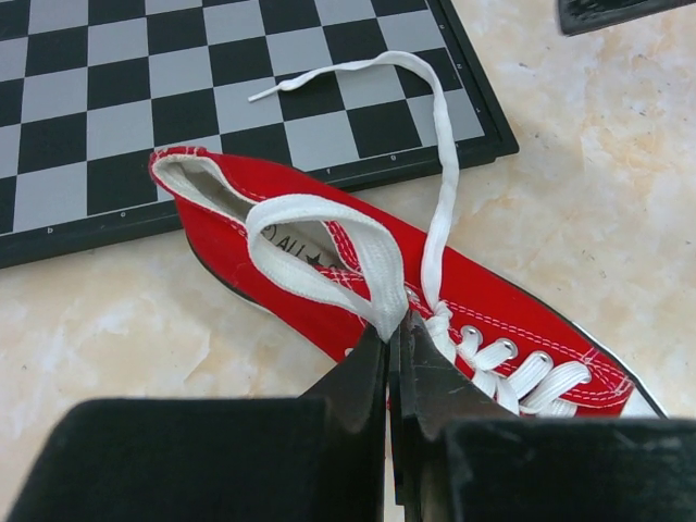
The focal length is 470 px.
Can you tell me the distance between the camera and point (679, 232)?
0.25 m

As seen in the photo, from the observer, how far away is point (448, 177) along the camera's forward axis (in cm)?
22.6

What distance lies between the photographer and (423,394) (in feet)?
0.27

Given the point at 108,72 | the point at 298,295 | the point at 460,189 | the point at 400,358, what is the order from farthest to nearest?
the point at 108,72 > the point at 460,189 > the point at 298,295 > the point at 400,358

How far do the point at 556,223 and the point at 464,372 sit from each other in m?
0.13

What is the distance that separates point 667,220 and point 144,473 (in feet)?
0.96

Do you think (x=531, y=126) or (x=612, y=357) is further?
(x=531, y=126)

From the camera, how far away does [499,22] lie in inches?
12.74

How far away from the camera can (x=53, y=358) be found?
0.800 ft

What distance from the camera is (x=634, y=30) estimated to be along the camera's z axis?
31.2 cm

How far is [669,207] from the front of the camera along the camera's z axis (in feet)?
0.83

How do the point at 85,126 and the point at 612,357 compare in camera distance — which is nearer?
the point at 612,357

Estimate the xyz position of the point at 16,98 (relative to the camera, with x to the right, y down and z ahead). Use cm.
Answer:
(-19.0, -9.4, 29.1)

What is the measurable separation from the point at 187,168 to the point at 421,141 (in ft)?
0.43

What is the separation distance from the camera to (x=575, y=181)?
0.26 meters

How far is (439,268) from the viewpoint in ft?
0.62

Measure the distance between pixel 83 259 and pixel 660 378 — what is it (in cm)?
30.4

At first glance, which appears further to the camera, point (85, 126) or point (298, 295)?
point (85, 126)

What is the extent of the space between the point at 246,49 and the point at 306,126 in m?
0.07

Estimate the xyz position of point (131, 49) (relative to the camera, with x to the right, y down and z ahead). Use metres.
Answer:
(-0.132, -0.130, 0.302)

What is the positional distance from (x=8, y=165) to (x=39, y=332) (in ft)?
0.31

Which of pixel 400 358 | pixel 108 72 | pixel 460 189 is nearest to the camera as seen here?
pixel 400 358

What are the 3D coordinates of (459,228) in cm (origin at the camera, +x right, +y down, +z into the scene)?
(6.2, -1.8, 25.7)
